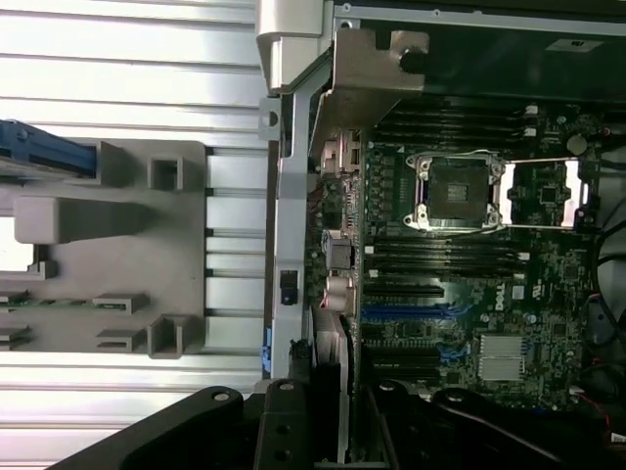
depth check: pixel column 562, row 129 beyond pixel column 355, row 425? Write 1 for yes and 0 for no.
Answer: 1
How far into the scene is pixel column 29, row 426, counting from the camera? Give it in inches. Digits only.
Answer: 15.1
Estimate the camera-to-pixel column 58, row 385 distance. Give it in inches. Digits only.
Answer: 15.1
